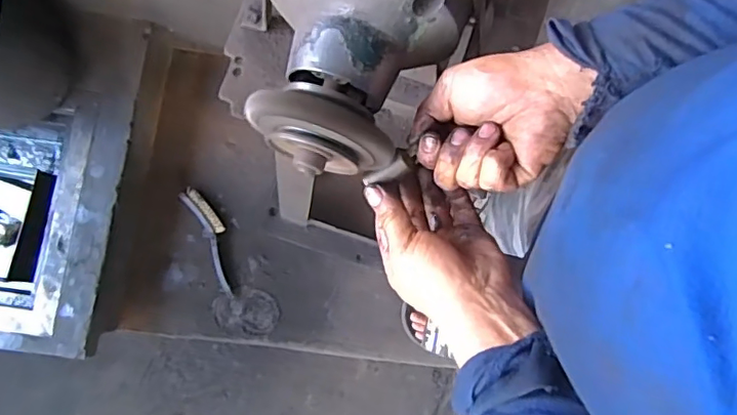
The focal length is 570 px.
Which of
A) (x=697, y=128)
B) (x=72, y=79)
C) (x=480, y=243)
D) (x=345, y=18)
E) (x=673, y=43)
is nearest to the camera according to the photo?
(x=697, y=128)

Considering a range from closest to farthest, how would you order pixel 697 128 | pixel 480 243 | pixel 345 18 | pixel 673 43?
1. pixel 697 128
2. pixel 673 43
3. pixel 345 18
4. pixel 480 243

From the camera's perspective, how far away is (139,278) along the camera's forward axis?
4.279 feet

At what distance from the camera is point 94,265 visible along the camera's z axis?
1.183m

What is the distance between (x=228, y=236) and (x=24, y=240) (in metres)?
0.504

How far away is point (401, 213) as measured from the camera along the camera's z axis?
44.3 centimetres

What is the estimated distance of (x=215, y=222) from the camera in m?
1.310

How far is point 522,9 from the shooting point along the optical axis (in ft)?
1.931

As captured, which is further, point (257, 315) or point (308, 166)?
point (257, 315)

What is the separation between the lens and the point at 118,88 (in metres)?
1.223

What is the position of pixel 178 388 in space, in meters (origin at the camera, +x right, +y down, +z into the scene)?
(-0.679, 0.647, 2.008)

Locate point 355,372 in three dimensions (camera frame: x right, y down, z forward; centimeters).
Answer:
(-5.2, 60.1, 207.4)

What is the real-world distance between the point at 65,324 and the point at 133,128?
436 mm

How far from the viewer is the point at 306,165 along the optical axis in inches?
16.36

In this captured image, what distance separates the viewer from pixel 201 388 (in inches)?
79.76

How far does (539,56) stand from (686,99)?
0.415 ft

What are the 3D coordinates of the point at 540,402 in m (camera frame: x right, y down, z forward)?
(0.104, 0.119, 0.352)

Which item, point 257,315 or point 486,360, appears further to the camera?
point 257,315

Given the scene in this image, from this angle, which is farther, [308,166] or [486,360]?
[308,166]

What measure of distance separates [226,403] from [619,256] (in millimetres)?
1984

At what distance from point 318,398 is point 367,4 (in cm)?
186.3

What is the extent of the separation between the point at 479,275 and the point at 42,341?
3.557 feet

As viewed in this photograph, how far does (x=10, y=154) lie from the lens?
1.455m
